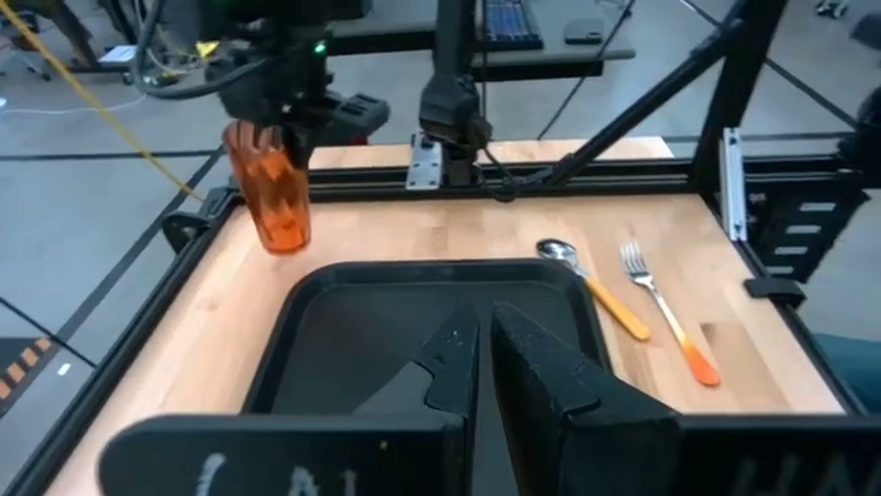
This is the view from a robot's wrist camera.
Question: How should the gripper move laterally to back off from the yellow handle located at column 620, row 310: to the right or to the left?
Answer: Left.

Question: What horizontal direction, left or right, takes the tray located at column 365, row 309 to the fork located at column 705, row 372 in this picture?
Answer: Right.

